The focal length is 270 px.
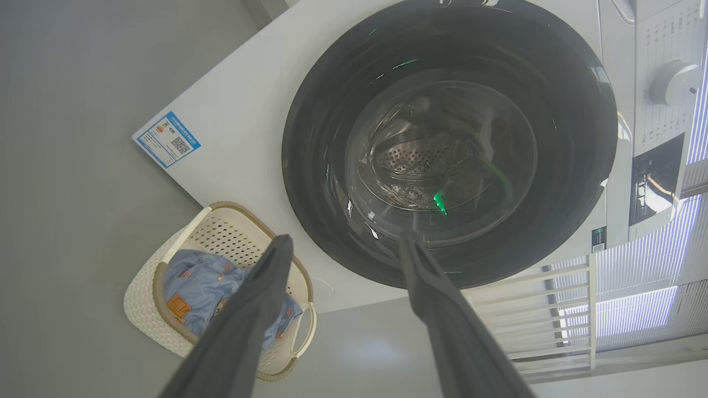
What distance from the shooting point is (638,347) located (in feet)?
7.50

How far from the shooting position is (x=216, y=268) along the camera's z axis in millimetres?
480

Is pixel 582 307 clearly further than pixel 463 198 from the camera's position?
Yes

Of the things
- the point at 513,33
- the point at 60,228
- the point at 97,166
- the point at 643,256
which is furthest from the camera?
the point at 643,256

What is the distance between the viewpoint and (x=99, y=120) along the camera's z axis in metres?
0.43

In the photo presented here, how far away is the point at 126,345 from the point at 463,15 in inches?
23.37

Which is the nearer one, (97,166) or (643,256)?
(97,166)

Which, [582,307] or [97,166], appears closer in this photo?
[97,166]

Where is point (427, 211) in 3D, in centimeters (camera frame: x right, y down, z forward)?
(14.2, 3.5, 52.3)

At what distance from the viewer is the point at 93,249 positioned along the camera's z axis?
37.2 cm

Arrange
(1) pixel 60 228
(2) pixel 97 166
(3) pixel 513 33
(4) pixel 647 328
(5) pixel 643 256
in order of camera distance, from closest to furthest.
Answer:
(3) pixel 513 33 < (1) pixel 60 228 < (2) pixel 97 166 < (5) pixel 643 256 < (4) pixel 647 328

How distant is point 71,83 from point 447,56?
0.56 metres

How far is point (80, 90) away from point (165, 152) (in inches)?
6.26

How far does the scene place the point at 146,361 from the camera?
381 millimetres

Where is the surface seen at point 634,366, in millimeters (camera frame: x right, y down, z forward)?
(2451, 1505, 2236)

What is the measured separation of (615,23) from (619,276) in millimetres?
2208

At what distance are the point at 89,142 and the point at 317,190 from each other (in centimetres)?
36.1

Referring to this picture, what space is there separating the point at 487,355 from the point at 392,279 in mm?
489

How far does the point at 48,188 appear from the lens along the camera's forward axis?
1.136ft

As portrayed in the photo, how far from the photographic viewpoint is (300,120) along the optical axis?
370 mm

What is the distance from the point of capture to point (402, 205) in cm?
52.5

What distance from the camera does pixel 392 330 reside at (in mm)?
1175

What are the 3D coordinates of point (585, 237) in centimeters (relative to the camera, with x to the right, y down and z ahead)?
(42.0, 7.9, 48.4)
